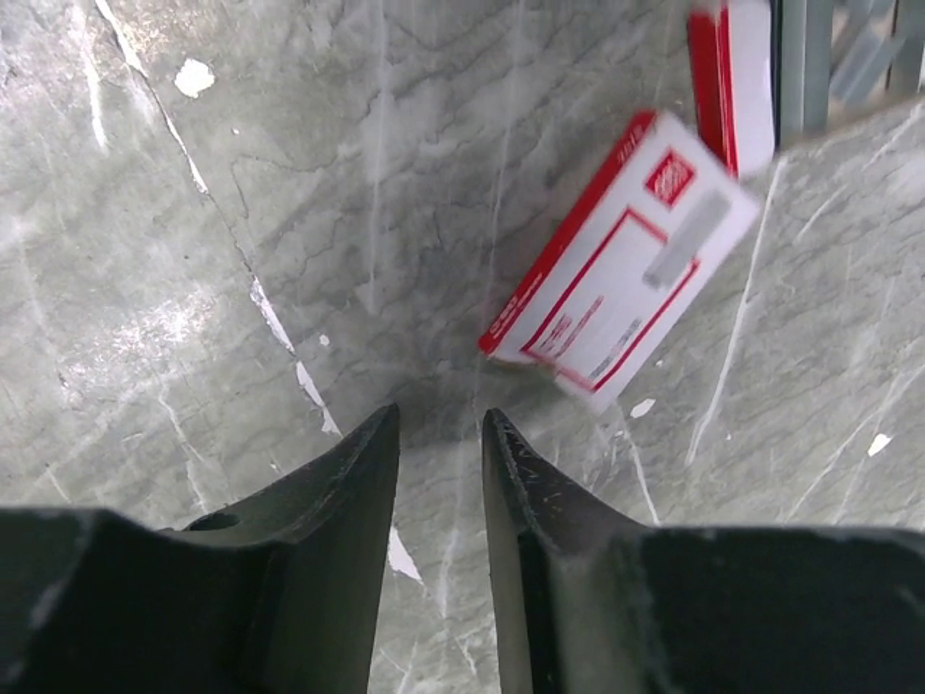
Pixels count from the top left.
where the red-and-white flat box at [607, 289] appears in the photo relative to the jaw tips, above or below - Above
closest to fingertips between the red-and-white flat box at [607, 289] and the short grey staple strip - The red-and-white flat box
